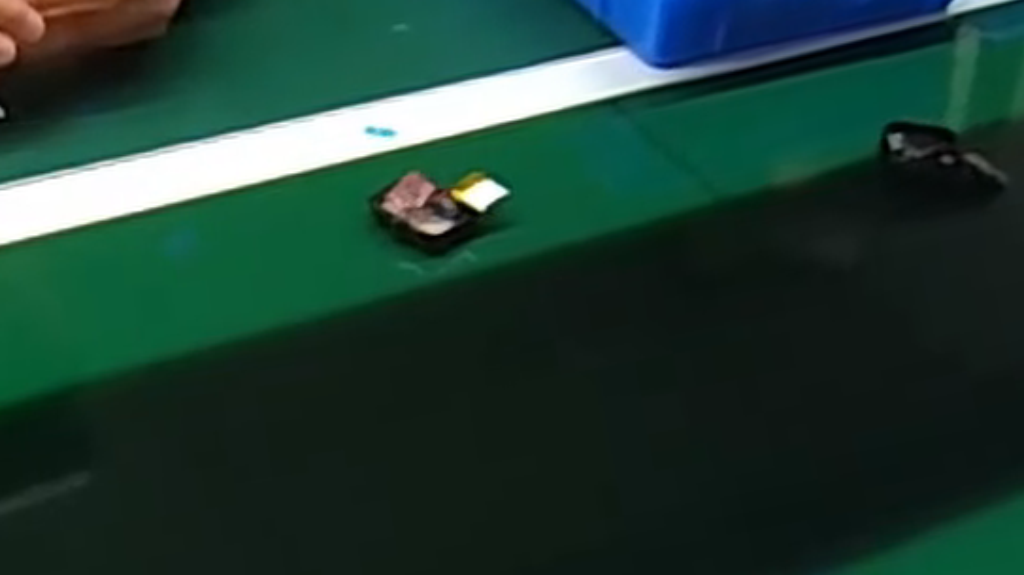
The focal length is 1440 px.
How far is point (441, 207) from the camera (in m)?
0.67
